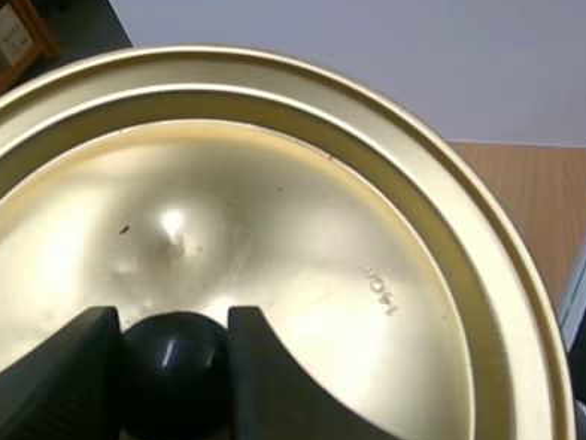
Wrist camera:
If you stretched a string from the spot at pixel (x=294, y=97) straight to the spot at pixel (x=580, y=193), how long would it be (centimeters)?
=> approximately 44.9 centimeters
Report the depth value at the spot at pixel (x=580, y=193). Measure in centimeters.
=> approximately 53.0 centimeters
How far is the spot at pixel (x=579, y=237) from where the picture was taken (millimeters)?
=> approximately 502 millimeters
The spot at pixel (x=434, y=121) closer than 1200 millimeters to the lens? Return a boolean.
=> true
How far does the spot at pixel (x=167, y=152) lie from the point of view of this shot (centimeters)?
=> approximately 15.9 centimeters
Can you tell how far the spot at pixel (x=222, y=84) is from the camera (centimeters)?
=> approximately 15.7 centimeters
